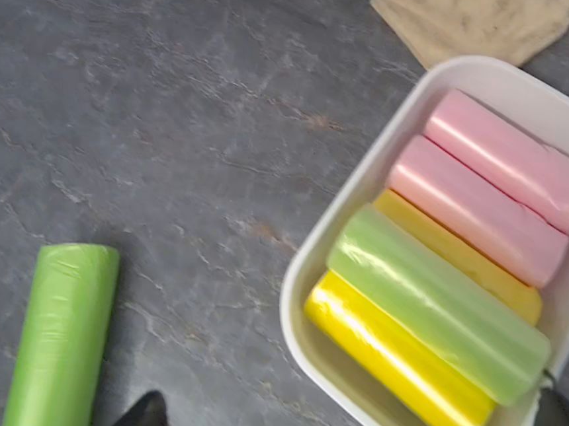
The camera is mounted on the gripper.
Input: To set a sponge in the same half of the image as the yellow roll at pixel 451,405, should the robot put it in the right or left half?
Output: right
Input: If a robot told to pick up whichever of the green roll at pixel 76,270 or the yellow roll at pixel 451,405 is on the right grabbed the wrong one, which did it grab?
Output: the green roll
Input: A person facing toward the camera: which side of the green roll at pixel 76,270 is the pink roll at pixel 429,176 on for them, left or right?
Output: left
